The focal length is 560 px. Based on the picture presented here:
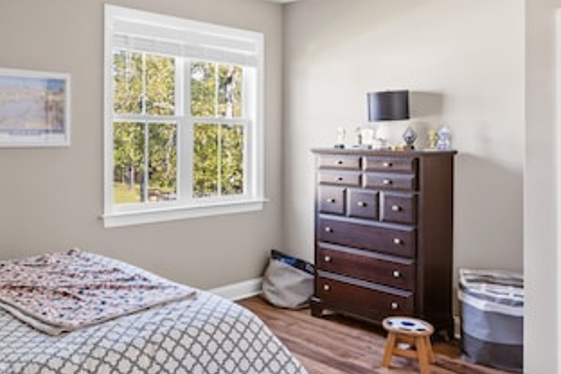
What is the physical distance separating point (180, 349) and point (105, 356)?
0.29 meters

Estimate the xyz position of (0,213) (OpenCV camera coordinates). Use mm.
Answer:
(-1711, 167, 3217)

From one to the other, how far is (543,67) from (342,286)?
1.98 metres

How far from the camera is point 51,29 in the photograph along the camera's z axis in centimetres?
339

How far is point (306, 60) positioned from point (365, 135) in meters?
0.90

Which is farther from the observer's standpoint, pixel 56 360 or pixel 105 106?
pixel 105 106

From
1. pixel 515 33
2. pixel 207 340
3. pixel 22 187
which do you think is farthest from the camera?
pixel 515 33

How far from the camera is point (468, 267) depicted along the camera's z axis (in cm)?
422

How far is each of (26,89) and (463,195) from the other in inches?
120

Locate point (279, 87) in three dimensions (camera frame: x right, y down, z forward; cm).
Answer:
(-3, -90, 509)

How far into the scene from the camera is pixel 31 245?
11.1 feet

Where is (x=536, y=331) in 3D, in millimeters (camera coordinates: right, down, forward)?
(1273, 729, 3253)

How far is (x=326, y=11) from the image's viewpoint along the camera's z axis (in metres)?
4.78

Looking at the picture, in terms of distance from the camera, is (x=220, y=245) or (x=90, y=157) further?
(x=220, y=245)

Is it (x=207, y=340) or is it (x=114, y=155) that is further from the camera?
(x=114, y=155)

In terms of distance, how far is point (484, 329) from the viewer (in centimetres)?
369

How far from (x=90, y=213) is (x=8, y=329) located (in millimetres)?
1827

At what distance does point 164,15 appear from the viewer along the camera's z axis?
13.3 ft

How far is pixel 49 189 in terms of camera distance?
346 centimetres

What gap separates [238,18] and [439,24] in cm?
155

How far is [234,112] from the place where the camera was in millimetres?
4817

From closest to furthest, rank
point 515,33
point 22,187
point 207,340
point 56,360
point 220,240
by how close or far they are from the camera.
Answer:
point 56,360, point 207,340, point 22,187, point 515,33, point 220,240

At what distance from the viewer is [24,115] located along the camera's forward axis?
3.28m
